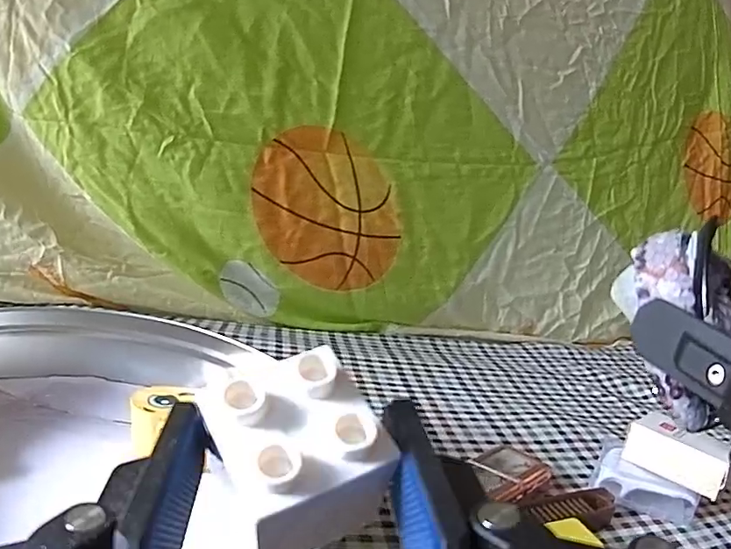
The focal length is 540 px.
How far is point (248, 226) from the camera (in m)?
0.515
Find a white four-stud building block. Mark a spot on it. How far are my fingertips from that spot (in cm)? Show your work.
Where the fingertips would meet: at (290, 419), depth: about 13.1 cm
White four-stud building block: at (308, 457), depth: about 9.7 cm
Forward = object depth - fingertip depth = 9.7 - 13.1 = -3.4 cm
Right of the fingertips: about 0.4 cm
Down from the fingertips: about -0.2 cm
Total distance = sqrt(forward^2 + right^2 + down^2) = sqrt((-3.4)^2 + 0.4^2 + (-0.2)^2) = 3.4 cm
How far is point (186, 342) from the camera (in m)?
0.318
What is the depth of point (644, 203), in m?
0.565
